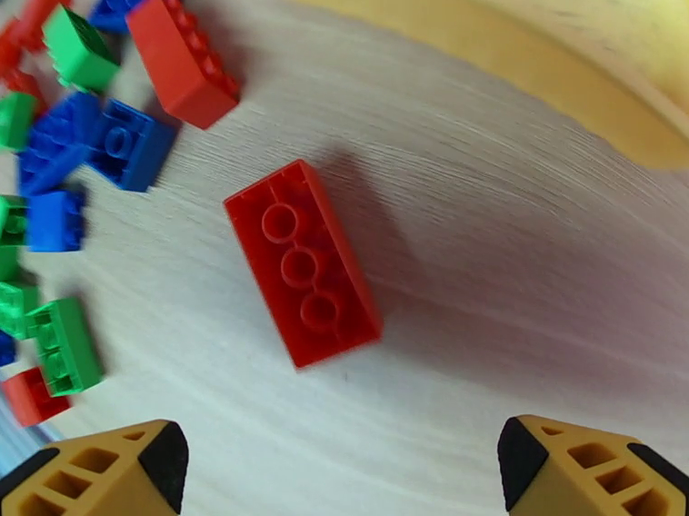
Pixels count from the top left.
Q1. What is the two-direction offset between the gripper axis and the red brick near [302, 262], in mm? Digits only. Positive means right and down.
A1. [-14, -25]

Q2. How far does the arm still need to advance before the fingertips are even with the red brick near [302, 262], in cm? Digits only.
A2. 5

